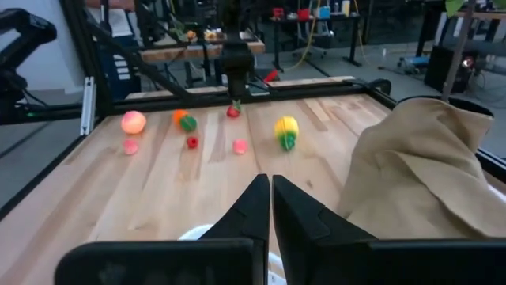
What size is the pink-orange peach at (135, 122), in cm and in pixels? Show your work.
Physical size ≈ 5.1 cm
Edge pixels: (121, 122), (145, 122)
Apparent size = 145 - 121 = 24 px
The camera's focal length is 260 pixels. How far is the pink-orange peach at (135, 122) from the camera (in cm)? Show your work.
Distance = focal length · physical size / apparent size = 260 · 5.1 / 24 = 55.2 cm
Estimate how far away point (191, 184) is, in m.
0.412
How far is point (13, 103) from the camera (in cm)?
66.0
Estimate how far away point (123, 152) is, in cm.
51.2
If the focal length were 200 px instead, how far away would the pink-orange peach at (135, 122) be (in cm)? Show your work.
Distance = focal length · physical size / apparent size = 200 · 5.1 / 24 = 42.5 cm
